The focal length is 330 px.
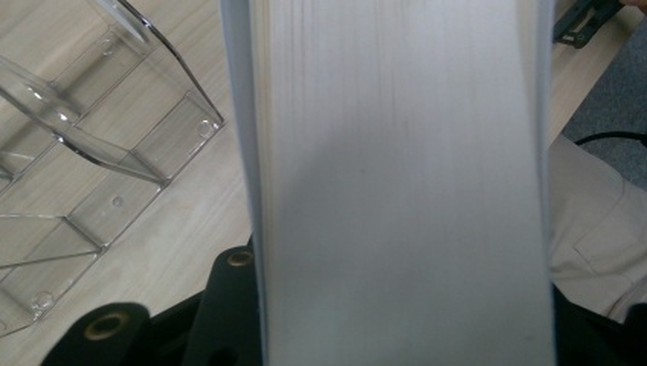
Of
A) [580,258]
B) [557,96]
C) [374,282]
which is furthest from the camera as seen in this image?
[580,258]

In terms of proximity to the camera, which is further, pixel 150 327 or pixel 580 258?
pixel 580 258

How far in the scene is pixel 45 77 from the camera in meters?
0.304

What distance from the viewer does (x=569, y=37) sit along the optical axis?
320 millimetres

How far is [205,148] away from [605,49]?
45.9cm

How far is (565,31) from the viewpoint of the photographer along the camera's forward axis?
31.7cm

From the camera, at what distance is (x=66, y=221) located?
29.2 centimetres

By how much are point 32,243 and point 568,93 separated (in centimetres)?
55.6

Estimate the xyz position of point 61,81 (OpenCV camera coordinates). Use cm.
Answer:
(-24.4, -9.5, 30.6)

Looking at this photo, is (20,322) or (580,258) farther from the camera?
(580,258)

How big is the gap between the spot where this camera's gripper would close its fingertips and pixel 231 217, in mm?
221

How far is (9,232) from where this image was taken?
0.286 metres

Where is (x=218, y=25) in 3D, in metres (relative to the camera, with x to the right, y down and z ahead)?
(-0.105, -0.158, 0.329)

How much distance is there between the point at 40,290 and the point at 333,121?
348 mm

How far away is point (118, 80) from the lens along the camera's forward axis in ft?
1.023

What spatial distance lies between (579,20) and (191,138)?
0.386 metres

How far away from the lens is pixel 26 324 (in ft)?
0.916

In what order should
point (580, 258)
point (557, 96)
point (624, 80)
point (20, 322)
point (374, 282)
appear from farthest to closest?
point (624, 80) > point (580, 258) > point (557, 96) > point (20, 322) > point (374, 282)

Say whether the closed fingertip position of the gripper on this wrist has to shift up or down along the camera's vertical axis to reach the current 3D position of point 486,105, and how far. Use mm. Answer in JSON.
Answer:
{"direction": "up", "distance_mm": 21}

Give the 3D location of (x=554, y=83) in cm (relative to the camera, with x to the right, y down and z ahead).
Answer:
(25.8, -11.2, 36.7)

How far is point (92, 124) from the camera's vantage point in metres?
0.305

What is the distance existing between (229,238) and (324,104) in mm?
272

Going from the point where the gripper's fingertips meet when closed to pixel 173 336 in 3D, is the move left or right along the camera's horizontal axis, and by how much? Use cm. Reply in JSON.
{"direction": "left", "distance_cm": 4.3}

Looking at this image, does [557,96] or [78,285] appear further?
[557,96]

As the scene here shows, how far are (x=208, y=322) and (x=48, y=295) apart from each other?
314 millimetres

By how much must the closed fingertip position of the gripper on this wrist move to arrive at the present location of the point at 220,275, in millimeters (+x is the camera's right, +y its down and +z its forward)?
(-35, 15, -32)

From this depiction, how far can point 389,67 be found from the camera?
60mm
